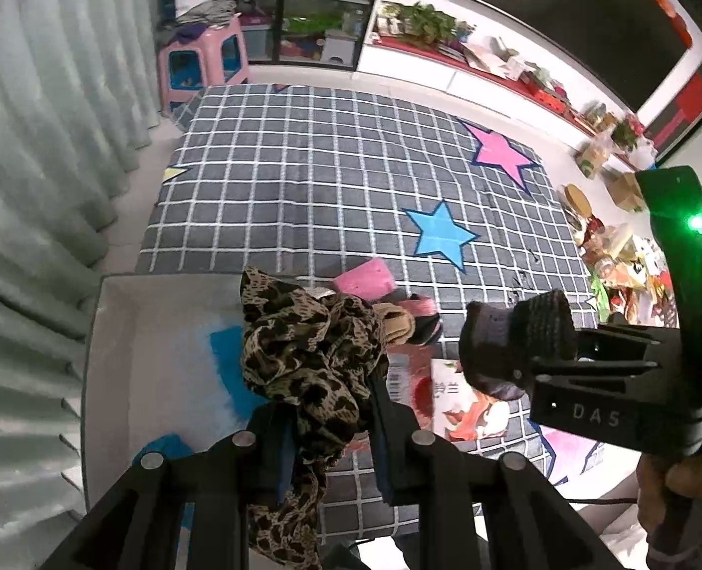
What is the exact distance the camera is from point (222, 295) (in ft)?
0.989

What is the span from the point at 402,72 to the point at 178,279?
177.3 centimetres

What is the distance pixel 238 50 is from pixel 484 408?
1.603 m

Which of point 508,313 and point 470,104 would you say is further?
point 470,104

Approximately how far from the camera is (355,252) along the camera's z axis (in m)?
0.408

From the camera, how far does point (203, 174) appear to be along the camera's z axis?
0.403 m

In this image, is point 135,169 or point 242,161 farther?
point 135,169

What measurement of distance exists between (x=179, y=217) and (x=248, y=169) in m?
0.128

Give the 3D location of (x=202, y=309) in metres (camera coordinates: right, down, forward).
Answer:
(-0.170, 0.027, 0.322)

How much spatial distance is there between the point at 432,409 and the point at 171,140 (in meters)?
1.428

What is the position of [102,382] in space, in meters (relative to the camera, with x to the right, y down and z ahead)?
(-0.241, 0.092, 0.214)

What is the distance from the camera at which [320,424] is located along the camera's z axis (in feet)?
0.266

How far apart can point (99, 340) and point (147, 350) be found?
0.082 metres

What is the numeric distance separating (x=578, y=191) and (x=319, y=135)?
2.396 feet

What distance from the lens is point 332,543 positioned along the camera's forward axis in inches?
9.91

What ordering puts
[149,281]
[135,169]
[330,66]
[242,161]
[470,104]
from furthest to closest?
[470,104]
[330,66]
[135,169]
[242,161]
[149,281]

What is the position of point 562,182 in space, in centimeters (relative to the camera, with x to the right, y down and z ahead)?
(141.4, -69.9, 160.8)

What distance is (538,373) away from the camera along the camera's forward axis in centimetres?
11.9

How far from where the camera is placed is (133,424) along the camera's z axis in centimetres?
25.6

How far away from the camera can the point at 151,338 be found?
30.0 cm

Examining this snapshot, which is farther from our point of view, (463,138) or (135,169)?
(135,169)

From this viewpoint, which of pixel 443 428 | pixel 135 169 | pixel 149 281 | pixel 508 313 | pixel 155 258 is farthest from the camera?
pixel 135 169

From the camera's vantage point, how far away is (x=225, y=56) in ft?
3.441
